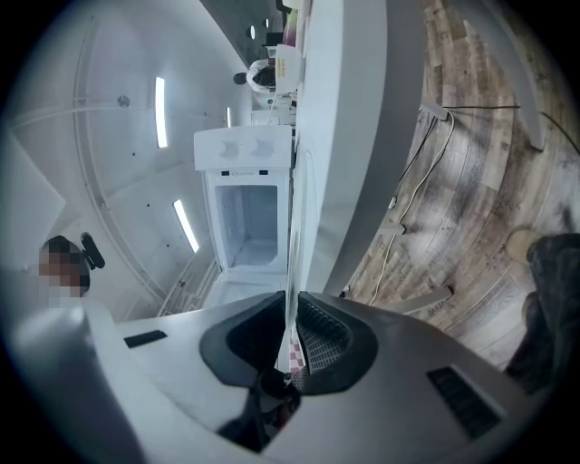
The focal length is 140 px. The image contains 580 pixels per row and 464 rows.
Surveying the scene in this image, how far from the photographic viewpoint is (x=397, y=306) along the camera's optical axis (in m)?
0.38

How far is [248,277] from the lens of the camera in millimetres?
414

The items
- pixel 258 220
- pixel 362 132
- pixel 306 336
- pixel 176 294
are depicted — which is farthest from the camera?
pixel 176 294

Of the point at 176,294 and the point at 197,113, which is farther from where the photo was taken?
the point at 197,113

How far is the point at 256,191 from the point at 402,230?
896 mm

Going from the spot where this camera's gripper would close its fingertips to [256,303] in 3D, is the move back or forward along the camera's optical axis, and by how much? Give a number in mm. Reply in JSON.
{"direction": "back", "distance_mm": 27}

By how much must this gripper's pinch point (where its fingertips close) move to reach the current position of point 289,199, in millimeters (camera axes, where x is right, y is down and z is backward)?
(-1, -124, -253)

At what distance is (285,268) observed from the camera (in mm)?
434

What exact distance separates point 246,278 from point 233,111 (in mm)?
5697

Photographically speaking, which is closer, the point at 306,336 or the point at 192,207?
the point at 306,336

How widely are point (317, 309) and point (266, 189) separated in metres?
0.55

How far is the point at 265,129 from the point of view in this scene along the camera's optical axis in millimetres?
256

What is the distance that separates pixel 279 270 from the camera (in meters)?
0.44

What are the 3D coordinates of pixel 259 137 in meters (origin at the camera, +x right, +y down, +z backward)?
(-0.072, -0.194, -0.262)

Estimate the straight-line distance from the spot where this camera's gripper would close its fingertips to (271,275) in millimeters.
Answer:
343

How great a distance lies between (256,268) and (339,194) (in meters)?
0.43

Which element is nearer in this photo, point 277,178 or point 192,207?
point 277,178

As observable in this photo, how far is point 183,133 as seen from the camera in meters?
2.52

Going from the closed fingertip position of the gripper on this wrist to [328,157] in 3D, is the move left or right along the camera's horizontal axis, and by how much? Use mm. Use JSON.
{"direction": "right", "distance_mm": 26}

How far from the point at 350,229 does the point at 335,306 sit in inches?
2.03

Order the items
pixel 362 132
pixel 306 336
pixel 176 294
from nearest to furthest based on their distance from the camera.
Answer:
pixel 362 132, pixel 306 336, pixel 176 294

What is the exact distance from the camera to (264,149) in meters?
0.27

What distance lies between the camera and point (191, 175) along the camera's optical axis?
319.0 cm

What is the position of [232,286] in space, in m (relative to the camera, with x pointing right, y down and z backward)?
(-0.188, 0.188, -0.387)

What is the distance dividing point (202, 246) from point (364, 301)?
12.607 feet

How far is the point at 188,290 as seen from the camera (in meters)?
2.54

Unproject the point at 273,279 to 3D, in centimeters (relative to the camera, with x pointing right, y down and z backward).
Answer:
(-6.2, 16.8, -41.4)
